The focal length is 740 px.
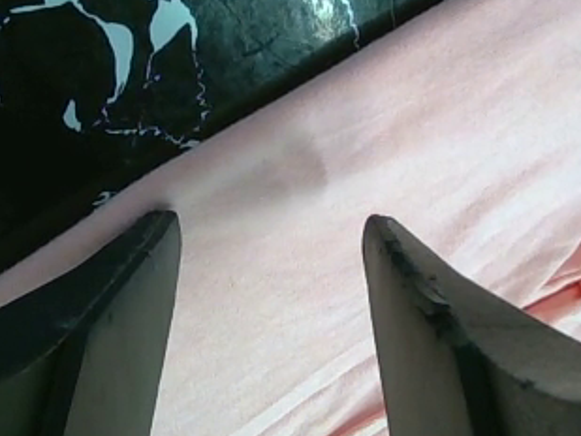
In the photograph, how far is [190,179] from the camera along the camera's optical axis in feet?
0.484

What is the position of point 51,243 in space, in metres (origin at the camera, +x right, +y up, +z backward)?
(-0.046, -0.005, -0.140)

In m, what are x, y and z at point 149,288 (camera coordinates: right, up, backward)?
(-0.024, -0.012, -0.125)

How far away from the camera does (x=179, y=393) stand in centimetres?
17.7

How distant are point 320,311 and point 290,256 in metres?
0.023

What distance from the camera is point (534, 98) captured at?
0.185 metres

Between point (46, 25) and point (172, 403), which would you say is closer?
point (46, 25)

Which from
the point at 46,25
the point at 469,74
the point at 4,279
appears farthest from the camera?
the point at 469,74

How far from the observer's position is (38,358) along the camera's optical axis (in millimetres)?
73

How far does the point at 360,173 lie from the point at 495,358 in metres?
0.094

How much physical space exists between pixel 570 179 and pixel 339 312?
3.16 inches

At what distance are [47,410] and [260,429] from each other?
13.5 centimetres

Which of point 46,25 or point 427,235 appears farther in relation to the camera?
point 427,235

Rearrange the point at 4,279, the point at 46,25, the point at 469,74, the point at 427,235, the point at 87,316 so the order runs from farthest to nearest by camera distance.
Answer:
the point at 427,235 → the point at 469,74 → the point at 4,279 → the point at 46,25 → the point at 87,316

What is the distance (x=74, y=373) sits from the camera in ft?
0.264

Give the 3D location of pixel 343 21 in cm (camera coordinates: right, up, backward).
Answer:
(1.1, 4.1, -15.0)

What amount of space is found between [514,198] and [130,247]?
12.5 centimetres

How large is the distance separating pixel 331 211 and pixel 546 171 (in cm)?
7.2

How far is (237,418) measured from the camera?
0.636 ft

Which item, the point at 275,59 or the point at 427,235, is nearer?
the point at 275,59

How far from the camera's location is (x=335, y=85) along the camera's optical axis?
15.4 cm

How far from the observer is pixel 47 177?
0.133 m

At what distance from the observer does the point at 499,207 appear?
20.5 cm
